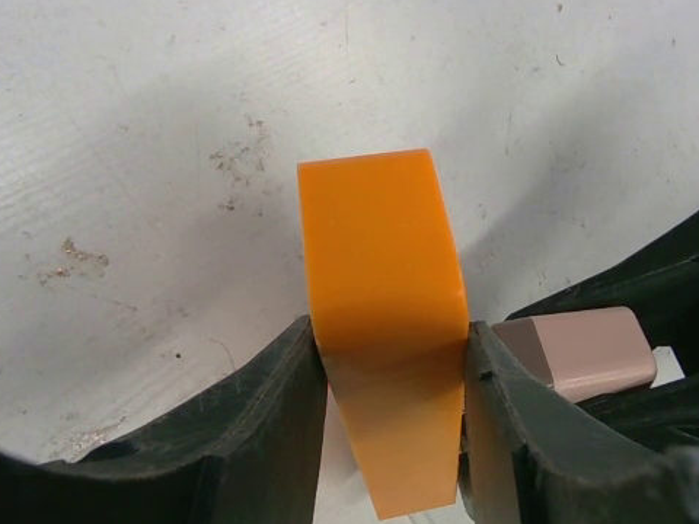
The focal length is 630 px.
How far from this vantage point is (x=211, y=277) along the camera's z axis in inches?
9.48

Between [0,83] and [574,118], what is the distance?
268 mm

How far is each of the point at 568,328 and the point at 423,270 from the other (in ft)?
0.240

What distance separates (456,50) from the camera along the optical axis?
0.297m

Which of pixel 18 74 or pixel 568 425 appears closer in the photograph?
pixel 568 425

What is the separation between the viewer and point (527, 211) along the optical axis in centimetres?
32.0

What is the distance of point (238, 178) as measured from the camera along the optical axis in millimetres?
245

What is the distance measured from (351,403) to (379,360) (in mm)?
21

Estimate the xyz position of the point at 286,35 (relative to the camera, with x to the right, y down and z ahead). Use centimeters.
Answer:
(-2.5, -9.0, 25.5)

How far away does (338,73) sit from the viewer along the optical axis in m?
0.266

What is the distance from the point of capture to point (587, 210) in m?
0.342

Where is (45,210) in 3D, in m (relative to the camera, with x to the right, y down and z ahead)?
(-0.098, -0.017, 0.215)

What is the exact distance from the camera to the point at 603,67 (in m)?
0.349

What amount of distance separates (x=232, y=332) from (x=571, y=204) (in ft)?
0.649

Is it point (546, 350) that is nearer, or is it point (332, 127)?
point (546, 350)

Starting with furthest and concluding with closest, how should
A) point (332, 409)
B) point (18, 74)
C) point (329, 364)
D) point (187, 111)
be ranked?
point (332, 409) → point (187, 111) → point (18, 74) → point (329, 364)

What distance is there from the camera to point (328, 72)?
0.866ft

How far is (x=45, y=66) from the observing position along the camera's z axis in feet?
0.703

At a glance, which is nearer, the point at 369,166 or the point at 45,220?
the point at 369,166

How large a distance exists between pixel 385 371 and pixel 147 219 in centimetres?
12.9

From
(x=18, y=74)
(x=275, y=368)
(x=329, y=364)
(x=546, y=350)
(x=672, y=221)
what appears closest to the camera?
(x=275, y=368)

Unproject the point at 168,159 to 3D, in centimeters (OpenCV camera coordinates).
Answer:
(-6.4, -3.7, 23.3)
